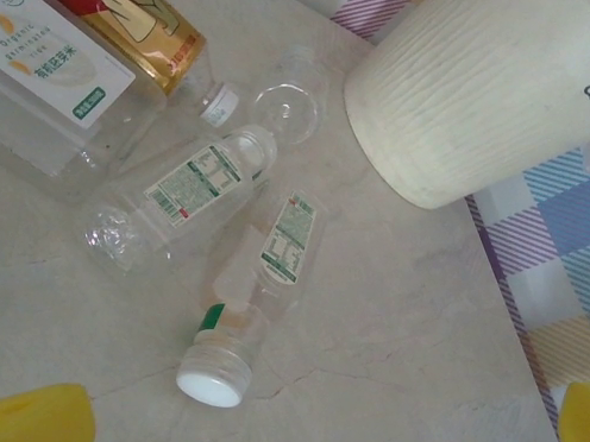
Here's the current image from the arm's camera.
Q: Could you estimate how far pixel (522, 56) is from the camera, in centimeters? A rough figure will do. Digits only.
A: 42
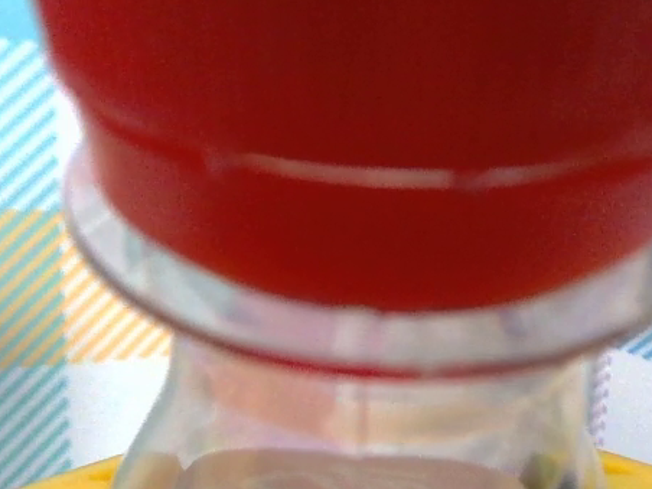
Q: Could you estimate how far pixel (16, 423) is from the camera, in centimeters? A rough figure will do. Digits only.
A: 32
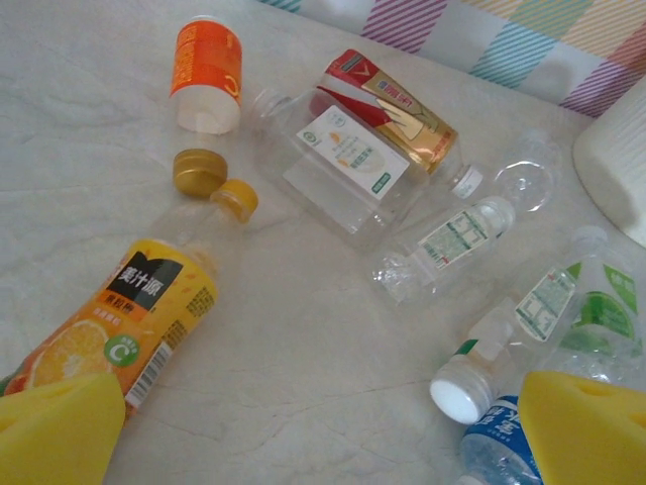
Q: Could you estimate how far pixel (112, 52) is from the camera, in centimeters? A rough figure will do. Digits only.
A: 36
